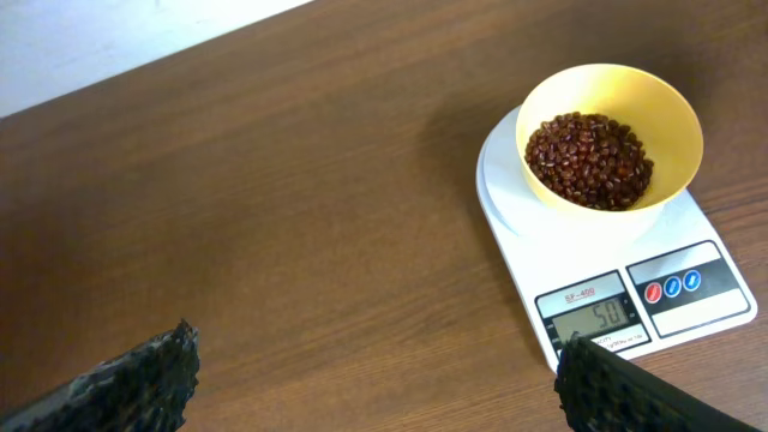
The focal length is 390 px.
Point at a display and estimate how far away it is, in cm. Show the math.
Location: (598, 317)
Opposite edges: (557, 330), (623, 310)
Span in pixels = √((623 − 557)² + (330 − 310)²) = 69 px
Real span ≈ 5.1 cm
Depth = focal length × real span / span in pixels = 390 × 5.1 / 69 = 28.8 cm
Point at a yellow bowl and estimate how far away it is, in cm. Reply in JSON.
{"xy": [615, 90], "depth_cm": 29.7}
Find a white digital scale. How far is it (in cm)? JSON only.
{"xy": [646, 289], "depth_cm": 29.0}
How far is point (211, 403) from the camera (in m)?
0.336
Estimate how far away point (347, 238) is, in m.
0.368
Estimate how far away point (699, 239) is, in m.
0.293
